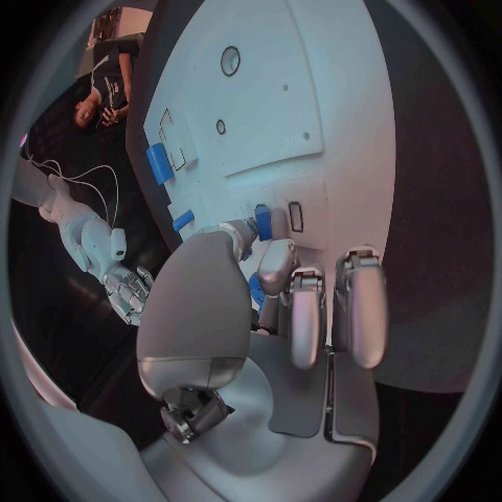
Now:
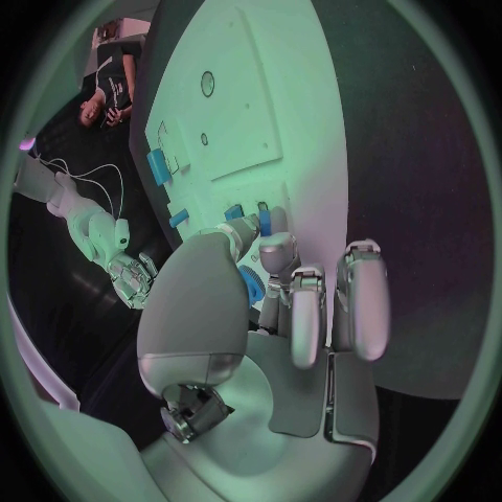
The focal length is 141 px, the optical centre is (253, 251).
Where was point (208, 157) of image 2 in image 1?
[225, 148]
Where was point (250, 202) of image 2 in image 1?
[278, 202]
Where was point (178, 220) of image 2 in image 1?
[181, 223]
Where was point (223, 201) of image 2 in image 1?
[241, 200]
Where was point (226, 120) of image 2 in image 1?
[253, 104]
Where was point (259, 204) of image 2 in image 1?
[291, 204]
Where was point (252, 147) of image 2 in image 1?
[288, 137]
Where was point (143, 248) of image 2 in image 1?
[139, 253]
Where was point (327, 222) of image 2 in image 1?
[367, 226]
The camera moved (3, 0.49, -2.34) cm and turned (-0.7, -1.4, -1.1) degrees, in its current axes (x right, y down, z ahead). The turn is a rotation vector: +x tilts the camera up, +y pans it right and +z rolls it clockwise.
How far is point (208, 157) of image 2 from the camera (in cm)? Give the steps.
In image 1: (225, 148)
Lens distortion: too large to triangulate
Depth by eye ≈ 15.1 cm
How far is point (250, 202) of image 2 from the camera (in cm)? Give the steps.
In image 1: (278, 202)
Lens distortion: too large to triangulate
Depth by eye ≈ 14.7 cm
